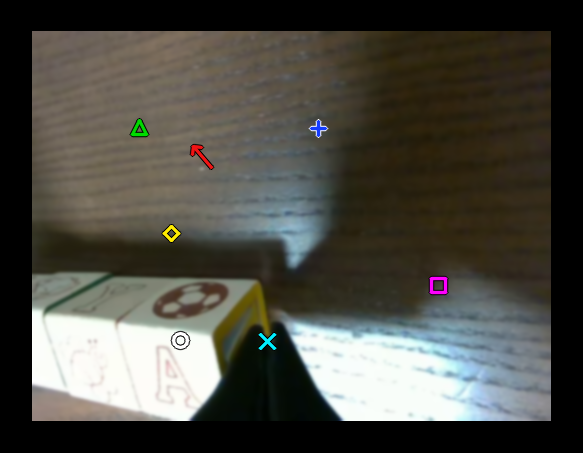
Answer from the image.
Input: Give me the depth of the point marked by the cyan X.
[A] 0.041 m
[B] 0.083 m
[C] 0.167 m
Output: [B] 0.083 m
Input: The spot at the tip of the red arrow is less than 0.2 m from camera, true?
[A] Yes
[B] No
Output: [A] Yes
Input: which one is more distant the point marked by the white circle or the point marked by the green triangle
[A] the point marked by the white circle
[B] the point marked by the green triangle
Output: [B] the point marked by the green triangle
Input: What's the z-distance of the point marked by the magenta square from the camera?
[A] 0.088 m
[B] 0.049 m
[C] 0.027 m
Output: [A] 0.088 m
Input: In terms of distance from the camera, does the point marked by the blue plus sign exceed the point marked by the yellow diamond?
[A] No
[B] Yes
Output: [A] No
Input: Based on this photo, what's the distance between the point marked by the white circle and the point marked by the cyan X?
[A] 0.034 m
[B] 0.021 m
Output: [B] 0.021 m
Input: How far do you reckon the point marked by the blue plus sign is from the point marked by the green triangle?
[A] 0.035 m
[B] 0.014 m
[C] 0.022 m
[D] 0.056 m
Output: [D] 0.056 m
